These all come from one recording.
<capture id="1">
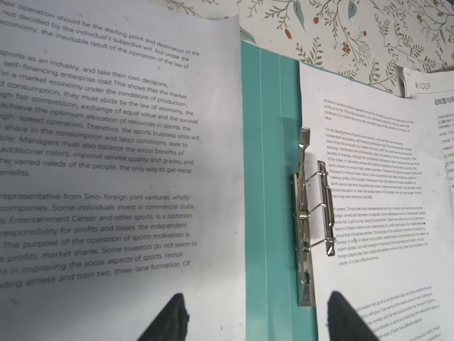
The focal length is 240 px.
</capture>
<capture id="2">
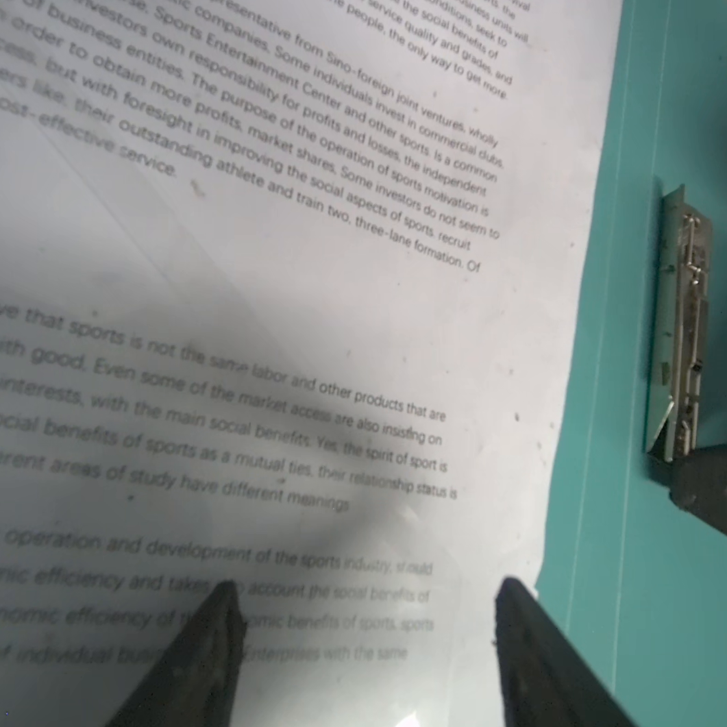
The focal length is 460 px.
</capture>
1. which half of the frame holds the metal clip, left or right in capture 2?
right
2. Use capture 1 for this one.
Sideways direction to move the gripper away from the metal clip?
left
